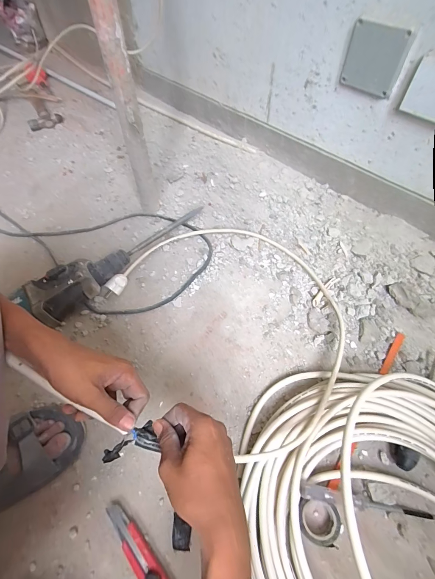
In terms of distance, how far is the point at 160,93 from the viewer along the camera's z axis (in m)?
1.043

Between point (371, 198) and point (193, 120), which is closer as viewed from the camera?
point (371, 198)

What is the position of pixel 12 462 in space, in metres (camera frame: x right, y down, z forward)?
(-0.292, 0.248, 0.406)

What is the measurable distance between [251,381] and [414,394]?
0.244m

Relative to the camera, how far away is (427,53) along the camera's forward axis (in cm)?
46.7

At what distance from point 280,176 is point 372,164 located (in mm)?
237

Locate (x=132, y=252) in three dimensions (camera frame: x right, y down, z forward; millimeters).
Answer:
(-185, -82, 623)

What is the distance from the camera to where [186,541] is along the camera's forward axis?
0.386 m

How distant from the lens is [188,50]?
2.912 feet

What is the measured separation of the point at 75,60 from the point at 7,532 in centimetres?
163.4

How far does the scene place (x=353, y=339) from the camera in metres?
0.532

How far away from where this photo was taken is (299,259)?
2.081ft

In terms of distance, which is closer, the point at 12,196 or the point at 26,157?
the point at 12,196

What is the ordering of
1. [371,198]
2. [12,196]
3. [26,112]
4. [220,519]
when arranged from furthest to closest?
[26,112] > [12,196] > [371,198] > [220,519]

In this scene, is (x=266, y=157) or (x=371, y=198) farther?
(x=266, y=157)

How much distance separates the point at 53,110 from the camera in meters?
1.071

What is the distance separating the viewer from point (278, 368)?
51.1cm

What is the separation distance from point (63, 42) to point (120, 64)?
3.782 ft

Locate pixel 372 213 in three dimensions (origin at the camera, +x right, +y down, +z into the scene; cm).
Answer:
(37.7, -18.6, 69.2)

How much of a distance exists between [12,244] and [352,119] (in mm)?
846

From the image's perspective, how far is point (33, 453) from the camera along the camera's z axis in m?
0.418

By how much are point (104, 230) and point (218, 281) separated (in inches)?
12.98

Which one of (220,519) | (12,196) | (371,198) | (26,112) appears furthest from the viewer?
(26,112)
